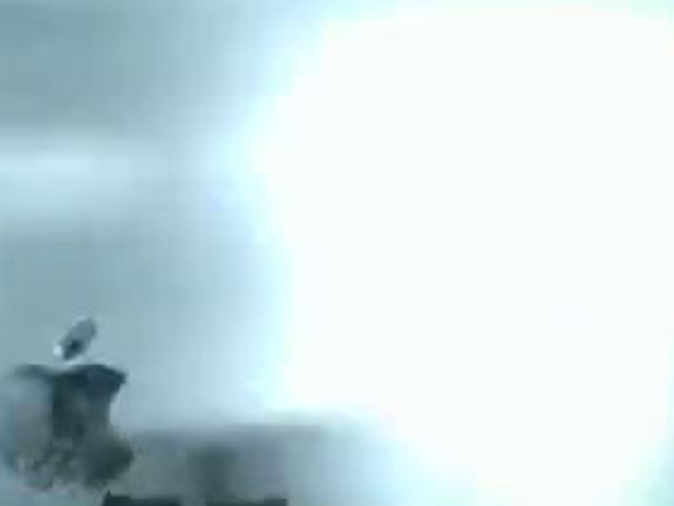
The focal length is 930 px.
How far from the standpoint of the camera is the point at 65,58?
8.50 inches

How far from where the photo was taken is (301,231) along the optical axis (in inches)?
8.96

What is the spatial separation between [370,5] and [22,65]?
0.09 meters

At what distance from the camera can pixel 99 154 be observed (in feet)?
0.72

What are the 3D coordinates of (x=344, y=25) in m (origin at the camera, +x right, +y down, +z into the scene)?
(0.001, -0.055, 0.226)

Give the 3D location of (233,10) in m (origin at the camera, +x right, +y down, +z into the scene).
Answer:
(-0.025, -0.058, 0.221)

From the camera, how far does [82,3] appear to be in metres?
0.22

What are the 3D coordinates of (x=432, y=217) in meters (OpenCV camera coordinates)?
(0.023, -0.009, 0.233)

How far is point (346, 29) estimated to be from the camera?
22.6 centimetres

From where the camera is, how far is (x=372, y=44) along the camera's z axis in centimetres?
22.7

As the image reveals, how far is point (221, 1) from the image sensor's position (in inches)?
8.70

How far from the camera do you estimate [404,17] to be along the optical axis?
228mm

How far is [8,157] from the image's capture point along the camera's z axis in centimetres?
21.6
